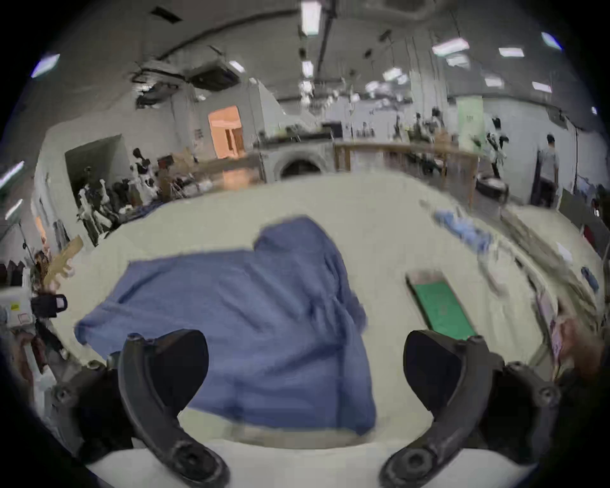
The camera depth at point column 389, row 172 is 94.5 centimetres.
Of point column 296, row 348 and point column 297, row 294, the one in front from the camera's view is point column 296, row 348.
The camera sees point column 338, row 327 at a depth of 21.6 centimetres.
Measured point to point, point column 297, row 294 and point column 389, row 172 are 98.5 centimetres apart.
Checking point column 405, row 126 against point column 443, row 297, the farther from the camera turns out to be point column 405, row 126.
A string stretched from point column 405, row 126 to point column 443, row 297 would measure 681.6 centimetres.
From the viewpoint of this photo, point column 238, row 293 is 29.4 centimetres away.
